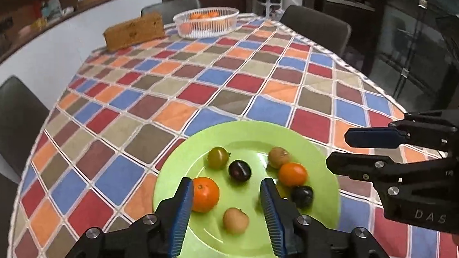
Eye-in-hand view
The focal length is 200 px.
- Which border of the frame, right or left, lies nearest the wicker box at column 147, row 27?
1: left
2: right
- 1
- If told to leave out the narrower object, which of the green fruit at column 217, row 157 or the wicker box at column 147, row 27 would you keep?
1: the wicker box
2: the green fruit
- 1
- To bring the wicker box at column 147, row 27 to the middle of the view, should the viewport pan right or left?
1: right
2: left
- 2
